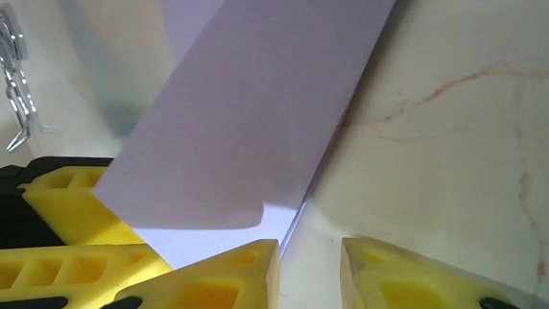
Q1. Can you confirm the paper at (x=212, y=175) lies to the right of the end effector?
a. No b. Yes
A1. a

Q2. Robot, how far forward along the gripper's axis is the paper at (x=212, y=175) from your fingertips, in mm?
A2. 14 millimetres

